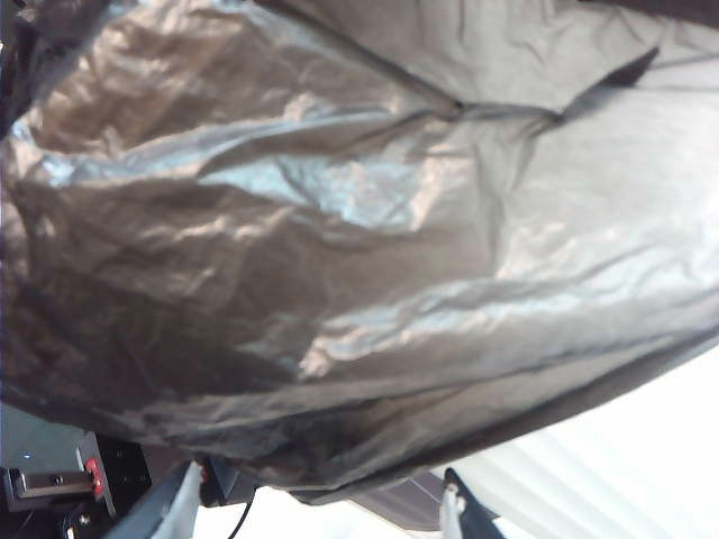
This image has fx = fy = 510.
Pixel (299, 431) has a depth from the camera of 11.4 centimeters.
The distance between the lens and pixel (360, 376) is 7.7 centimeters.
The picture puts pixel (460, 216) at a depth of 7.4 centimeters.
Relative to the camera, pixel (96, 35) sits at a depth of 7.6 centimeters.
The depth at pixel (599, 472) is 15.3 centimeters.
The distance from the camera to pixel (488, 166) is 7.3 centimeters.
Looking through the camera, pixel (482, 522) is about 8.3 centimeters away.
